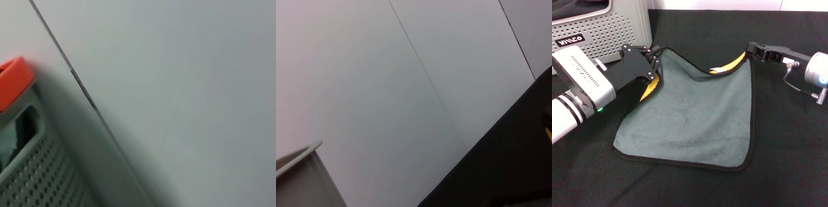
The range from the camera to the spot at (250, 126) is 486 mm.
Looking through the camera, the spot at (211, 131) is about 500 mm away.
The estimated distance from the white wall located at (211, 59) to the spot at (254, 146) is 92 mm.
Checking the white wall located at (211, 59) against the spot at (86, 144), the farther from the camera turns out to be the spot at (86, 144).
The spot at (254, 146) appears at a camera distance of 493 mm.
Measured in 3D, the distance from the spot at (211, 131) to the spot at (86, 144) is 135 mm.
